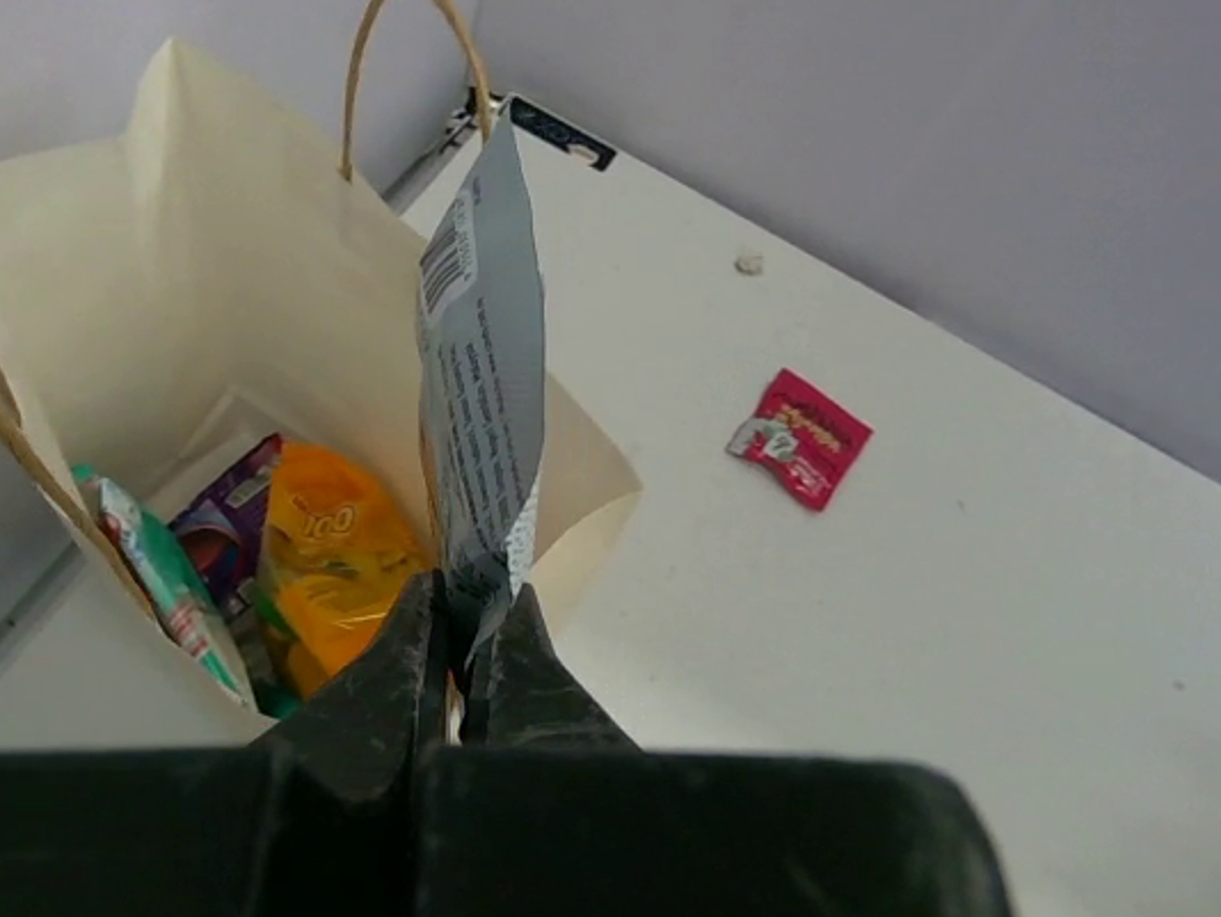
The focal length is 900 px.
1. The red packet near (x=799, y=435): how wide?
8 cm.
